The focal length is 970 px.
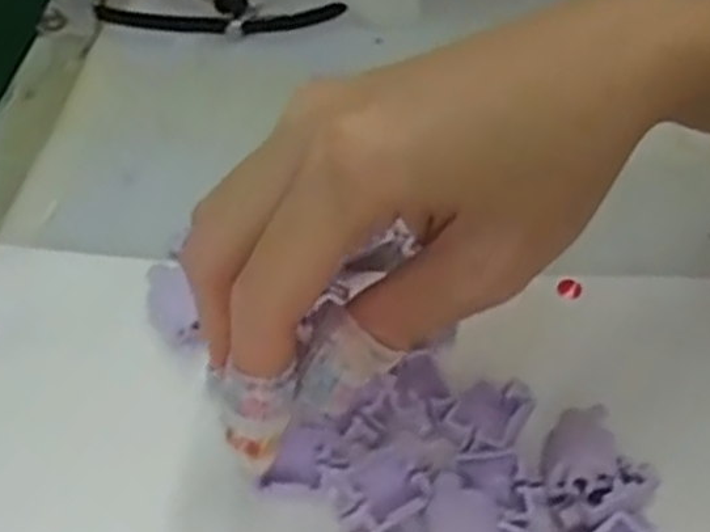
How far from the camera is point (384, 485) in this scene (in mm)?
261

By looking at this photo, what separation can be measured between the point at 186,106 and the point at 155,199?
46 mm

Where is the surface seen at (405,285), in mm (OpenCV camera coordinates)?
(11, 4, 218)

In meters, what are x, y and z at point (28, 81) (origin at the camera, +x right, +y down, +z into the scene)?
(-0.138, -0.078, 0.410)

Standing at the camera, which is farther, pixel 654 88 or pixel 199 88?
pixel 199 88

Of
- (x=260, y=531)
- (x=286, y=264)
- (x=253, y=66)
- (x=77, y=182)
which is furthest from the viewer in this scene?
(x=253, y=66)

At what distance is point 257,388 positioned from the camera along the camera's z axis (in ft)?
0.705

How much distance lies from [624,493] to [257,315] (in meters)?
0.109

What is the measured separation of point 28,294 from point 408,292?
149 millimetres

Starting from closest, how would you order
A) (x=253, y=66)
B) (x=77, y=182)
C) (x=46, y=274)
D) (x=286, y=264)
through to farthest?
(x=286, y=264) → (x=46, y=274) → (x=77, y=182) → (x=253, y=66)

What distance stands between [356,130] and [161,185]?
6.81 inches

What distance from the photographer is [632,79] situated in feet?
0.701

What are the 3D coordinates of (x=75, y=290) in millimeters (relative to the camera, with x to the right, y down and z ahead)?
(-90, 8, 312)

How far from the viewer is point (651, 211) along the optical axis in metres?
0.331

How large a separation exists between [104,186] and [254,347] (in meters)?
0.164

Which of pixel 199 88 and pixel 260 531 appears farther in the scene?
pixel 199 88

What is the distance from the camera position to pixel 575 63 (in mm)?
211

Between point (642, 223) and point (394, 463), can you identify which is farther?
point (642, 223)

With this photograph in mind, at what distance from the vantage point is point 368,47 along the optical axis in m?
0.407

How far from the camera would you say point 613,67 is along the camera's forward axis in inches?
8.39

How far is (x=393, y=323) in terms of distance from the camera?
221 millimetres

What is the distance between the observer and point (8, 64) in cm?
43.5
